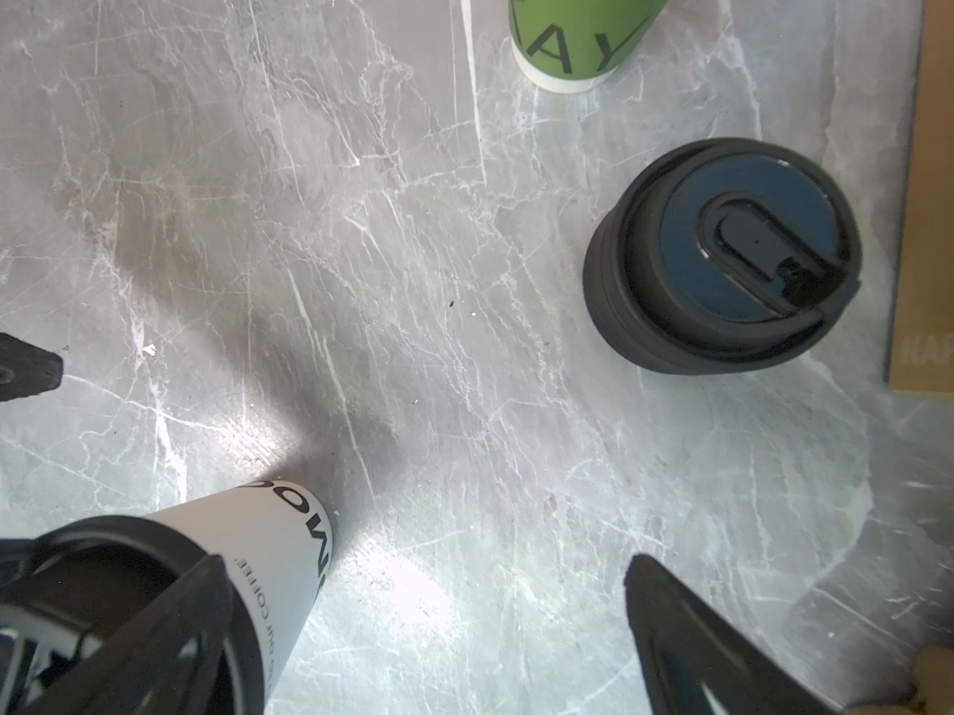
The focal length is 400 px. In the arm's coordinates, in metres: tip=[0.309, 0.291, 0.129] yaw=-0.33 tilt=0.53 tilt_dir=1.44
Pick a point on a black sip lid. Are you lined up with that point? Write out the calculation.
Black sip lid: at (723, 257)
Spot straight below the gripper: (448, 461)
Error right in the picture ≈ 0.103 m
Error up in the picture ≈ 0.083 m
Picture right, in the arm's axes = (cos(yaw), sin(yaw)) = (cos(-0.33), sin(-0.33)) = (0.946, -0.324)
Picture up, in the arm's axes = (-sin(yaw), cos(yaw)) = (0.324, 0.946)
Move = error right × picture right + error up × picture up = 0.103 × (0.946, -0.324) + 0.083 × (0.324, 0.946) = (0.124, 0.045) m
Target = tip + move = (0.309, 0.291) + (0.124, 0.045) = (0.433, 0.336) m
Distance to move = √(0.124² + 0.045²) = 0.132 m
Lined up (within 0.02 m)? 0.132 ≥ 0.02, so no
